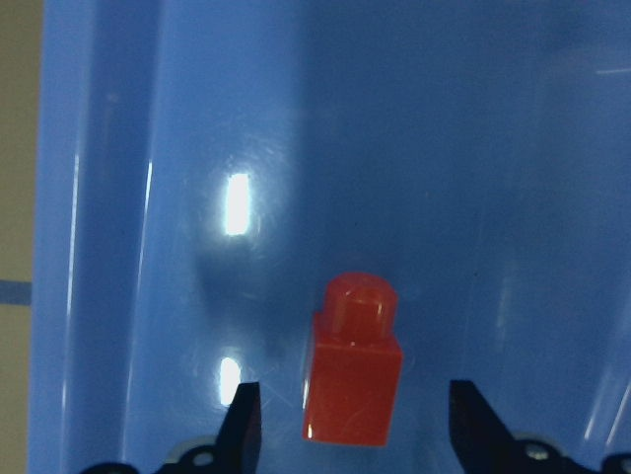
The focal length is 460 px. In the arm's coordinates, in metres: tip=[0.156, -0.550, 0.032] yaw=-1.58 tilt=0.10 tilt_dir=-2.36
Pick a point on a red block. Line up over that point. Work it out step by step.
Red block: at (353, 380)
Where the gripper would land: (350, 392)
Error right in the picture ≈ 0.001 m
Error up in the picture ≈ 0.005 m
Picture right, in the arm's axes = (cos(yaw), sin(yaw)) = (cos(-1.58), sin(-1.58)) = (-0.009, -1.000)
Picture up, in the arm's axes = (-sin(yaw), cos(yaw)) = (1.000, -0.009)
Move = error right · picture right + error up · picture up = 0.001 · (-0.009, -1.000) + 0.005 · (1.000, -0.009) = (0.005, -0.001) m
Goal = tip + move = (0.156, -0.550) + (0.005, -0.001) = (0.161, -0.551) m
Distance to move = √(0.005² + (-0.001)²) = 0.005 m
Already lined up (within 0.02 m)? 0.005 < 0.02, so yes
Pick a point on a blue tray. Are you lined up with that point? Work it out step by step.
Blue tray: at (445, 149)
Where the gripper would land: (350, 392)
Error right in the picture ≈ 0.042 m
Error up in the picture ≈ 0.087 m
Picture right, in the arm's axes = (cos(yaw), sin(yaw)) = (cos(-1.58), sin(-1.58)) = (-0.009, -1.000)
Picture up, in the arm's axes = (-sin(yaw), cos(yaw)) = (1.000, -0.009)
Move = error right · picture right + error up · picture up = 0.042 · (-0.009, -1.000) + 0.087 · (1.000, -0.009) = (0.087, -0.043) m
Goal = tip + move = (0.156, -0.550) + (0.087, -0.043) = (0.243, -0.593) m
Distance to move = √(0.087² + (-0.043)²) = 0.097 m
Lined up (within 0.02 m)? 0.097 ≥ 0.02, so no
